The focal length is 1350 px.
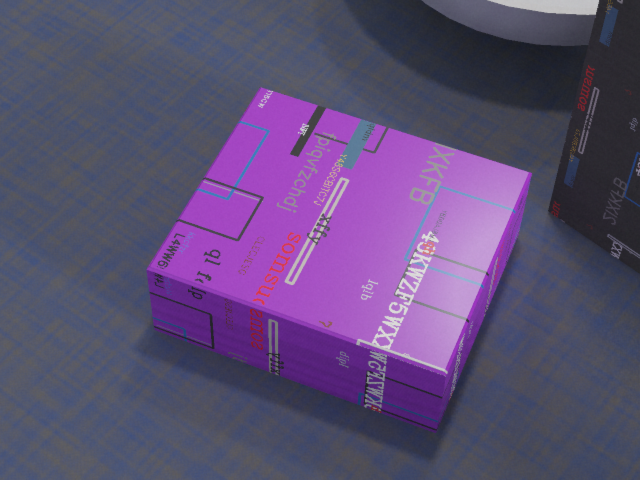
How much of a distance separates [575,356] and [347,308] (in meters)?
0.072

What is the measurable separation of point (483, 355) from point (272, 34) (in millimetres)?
143

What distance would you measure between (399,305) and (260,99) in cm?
8.3

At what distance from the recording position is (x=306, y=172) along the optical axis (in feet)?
1.249

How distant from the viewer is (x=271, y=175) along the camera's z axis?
0.380 m

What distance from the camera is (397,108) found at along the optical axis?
1.438 feet

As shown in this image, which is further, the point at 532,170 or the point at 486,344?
the point at 532,170

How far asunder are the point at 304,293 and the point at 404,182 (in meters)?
0.048

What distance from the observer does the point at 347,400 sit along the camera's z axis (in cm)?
36.9

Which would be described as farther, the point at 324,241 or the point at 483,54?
the point at 483,54

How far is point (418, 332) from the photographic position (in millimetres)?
348

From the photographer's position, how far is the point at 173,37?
457 mm

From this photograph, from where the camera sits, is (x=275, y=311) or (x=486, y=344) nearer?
(x=275, y=311)

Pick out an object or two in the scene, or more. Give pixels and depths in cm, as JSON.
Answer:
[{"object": "box", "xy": [340, 256], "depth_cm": 36.2}]

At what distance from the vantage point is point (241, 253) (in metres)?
0.362

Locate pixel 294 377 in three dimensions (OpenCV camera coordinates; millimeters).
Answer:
(-7, 38, 371)

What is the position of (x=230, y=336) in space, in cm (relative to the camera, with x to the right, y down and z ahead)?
(-2.4, 2.6, 36.8)

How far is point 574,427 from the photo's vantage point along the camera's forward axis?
1.201ft
